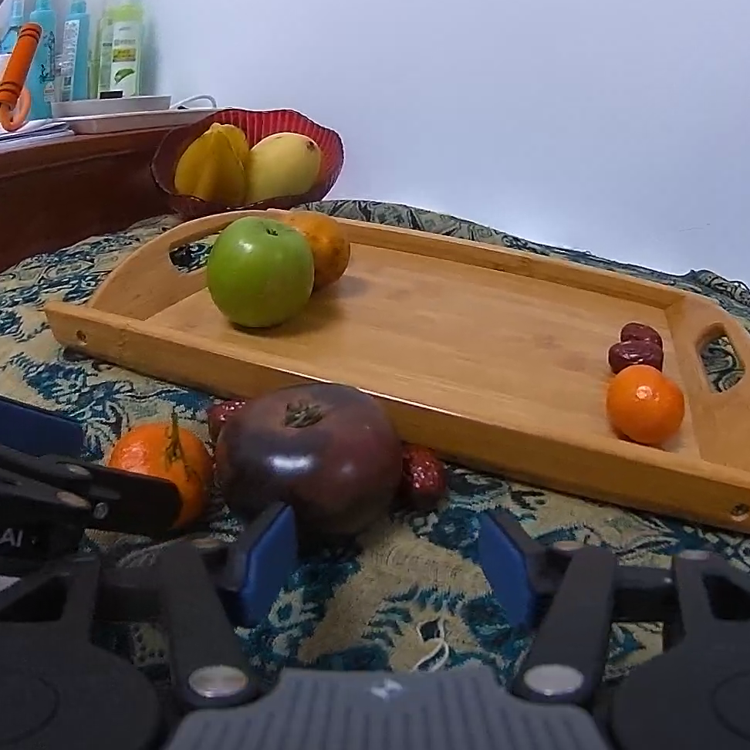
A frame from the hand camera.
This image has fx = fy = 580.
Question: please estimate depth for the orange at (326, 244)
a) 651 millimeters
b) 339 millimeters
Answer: b)

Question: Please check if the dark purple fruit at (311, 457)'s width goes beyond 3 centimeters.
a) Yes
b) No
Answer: a)

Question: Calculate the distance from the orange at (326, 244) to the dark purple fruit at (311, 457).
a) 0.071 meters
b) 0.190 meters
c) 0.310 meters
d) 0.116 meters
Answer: b)

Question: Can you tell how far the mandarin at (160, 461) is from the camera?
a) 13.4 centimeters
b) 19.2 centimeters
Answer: b)

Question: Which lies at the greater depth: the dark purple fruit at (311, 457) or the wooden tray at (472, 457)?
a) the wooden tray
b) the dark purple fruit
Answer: a)

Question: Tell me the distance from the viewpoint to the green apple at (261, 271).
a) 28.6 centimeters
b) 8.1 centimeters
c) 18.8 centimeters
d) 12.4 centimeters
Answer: a)

